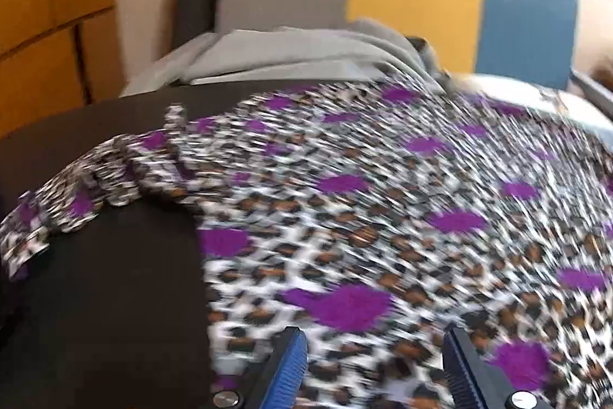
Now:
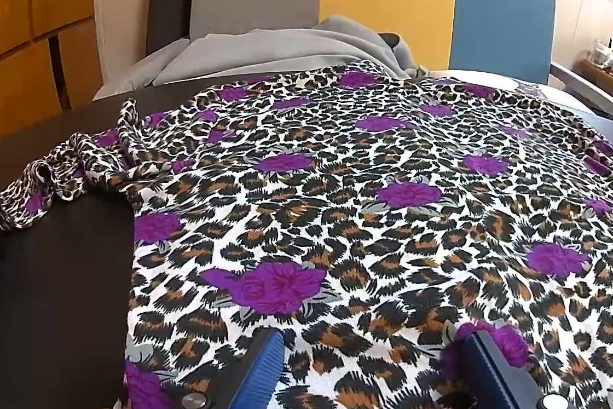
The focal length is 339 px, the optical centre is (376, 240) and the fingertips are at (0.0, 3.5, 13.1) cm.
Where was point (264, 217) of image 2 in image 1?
[333, 239]
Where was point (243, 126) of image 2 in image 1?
[294, 140]
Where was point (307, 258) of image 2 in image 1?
[375, 279]
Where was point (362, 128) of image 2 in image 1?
[409, 149]
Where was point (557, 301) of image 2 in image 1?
[580, 316]
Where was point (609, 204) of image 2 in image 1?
out of view
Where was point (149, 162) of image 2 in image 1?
[206, 174]
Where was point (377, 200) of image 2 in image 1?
[430, 225]
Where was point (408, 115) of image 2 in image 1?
[449, 136]
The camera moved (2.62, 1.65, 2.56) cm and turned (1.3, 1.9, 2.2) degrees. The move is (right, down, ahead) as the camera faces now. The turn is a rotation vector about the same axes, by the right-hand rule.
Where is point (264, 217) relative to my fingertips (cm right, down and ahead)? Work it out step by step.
Same point in image 1: (333, 239)
Lens distortion: small
Without the rotation = (333, 239) rotated by (-1.3, -1.9, -2.2) degrees = (322, 249)
Parallax in x = 322 - 264 = 58 px
Pixels from centre = 322 - 376 = -54 px
Depth = (focal length * move right - pixels from centre * move ahead) / parallax = (339 * 2.62 - (-54) * 2.56) / 58 = (888.18 - (-138.24)) / 58 = 1026.42 / 58 = 17.7 cm
Right of the camera ≈ -6.1 cm
Down from the camera ≈ -1.3 cm
Offset = (right, down, depth) - fingertips = (-6.1, -1.3, 17.7) - (0.0, 3.5, 13.1) = (-6.1, -4.8, 4.6) cm
Between the fingers? no
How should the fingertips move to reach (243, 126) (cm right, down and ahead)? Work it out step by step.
Same point in image 1: (294, 140)
Lens distortion: too large to triangulate
Depth ≈ 25.3 cm
Right of the camera ≈ -11.0 cm
Down from the camera ≈ -9.4 cm
Offset = (right, down, depth) - fingertips = (-11.0, -9.4, 25.3) - (0.0, 3.5, 13.1) = (-11.0, -12.9, 12.2) cm
Between the fingers? no
